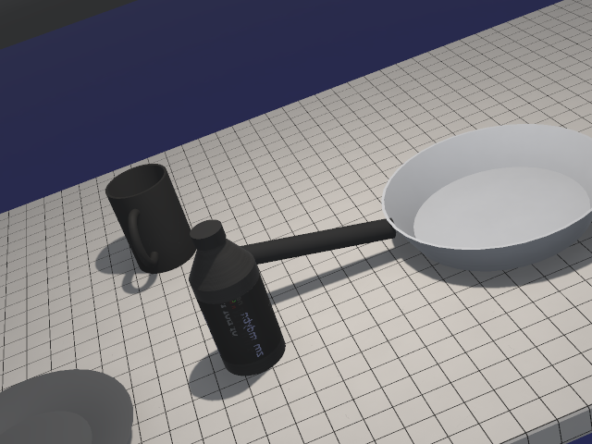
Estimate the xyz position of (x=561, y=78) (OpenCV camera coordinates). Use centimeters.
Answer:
(35.5, -19.2, 115.7)

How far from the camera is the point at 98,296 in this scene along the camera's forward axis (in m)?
1.019

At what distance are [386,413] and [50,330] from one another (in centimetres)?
43.5

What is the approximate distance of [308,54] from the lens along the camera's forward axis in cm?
360.1

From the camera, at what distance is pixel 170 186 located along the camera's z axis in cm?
100.0

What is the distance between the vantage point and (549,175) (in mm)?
965

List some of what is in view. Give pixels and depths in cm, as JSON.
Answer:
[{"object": "bottle", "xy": [234, 302], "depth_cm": 78.1}, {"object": "mug", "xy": [151, 217], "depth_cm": 98.5}]

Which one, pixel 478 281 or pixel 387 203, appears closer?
pixel 478 281

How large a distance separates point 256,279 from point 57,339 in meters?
0.297

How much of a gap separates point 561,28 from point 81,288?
78.8cm

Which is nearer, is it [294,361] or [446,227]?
[294,361]

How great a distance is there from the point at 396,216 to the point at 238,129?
0.438 m

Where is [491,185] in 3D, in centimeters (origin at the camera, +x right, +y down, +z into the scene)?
(22.1, -4.1, 98.0)

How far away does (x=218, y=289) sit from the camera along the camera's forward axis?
2.535 feet

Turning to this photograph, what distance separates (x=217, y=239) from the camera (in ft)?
2.522

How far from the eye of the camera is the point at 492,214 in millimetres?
932

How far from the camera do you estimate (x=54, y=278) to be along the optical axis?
3.547ft

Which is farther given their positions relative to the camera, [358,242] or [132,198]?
[132,198]
